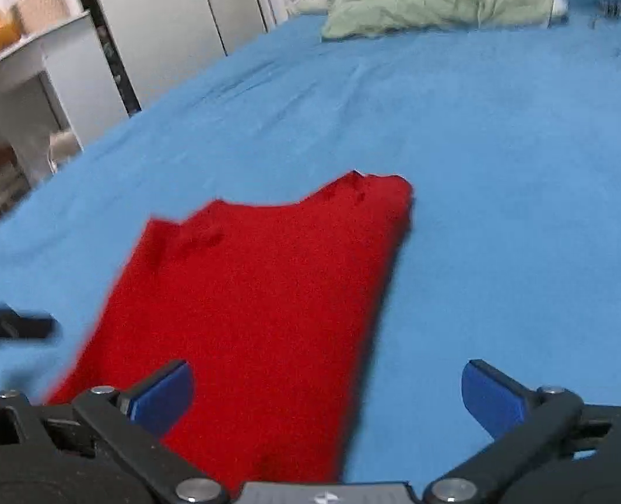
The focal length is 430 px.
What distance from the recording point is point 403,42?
915 millimetres

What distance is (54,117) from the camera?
1.253 m

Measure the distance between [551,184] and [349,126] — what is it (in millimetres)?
286

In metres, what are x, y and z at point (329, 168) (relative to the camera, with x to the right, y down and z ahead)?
(0.020, -0.090, 0.466)

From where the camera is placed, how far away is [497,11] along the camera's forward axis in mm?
885

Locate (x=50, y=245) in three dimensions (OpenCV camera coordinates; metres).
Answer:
(-0.356, -0.013, 0.521)

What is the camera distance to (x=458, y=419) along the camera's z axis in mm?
202

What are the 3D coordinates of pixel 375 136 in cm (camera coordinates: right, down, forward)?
(7.8, -14.0, 50.6)

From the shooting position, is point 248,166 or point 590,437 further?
point 248,166

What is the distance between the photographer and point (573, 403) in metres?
0.078

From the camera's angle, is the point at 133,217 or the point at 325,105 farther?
the point at 325,105

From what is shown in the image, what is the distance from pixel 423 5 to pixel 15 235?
1.046 m

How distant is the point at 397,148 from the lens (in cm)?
46.6

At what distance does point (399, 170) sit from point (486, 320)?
0.705 feet

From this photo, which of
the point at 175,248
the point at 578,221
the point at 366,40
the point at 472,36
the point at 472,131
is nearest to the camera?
the point at 578,221

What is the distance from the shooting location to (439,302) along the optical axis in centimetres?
27.3

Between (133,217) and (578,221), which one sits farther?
(133,217)

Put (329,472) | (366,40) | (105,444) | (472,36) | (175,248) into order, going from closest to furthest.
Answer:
(105,444)
(329,472)
(175,248)
(472,36)
(366,40)

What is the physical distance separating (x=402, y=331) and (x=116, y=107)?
3.713ft

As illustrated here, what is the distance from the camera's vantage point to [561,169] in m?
0.357

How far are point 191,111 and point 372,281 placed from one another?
684mm

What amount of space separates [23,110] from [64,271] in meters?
1.070

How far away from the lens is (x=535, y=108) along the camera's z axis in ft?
1.570
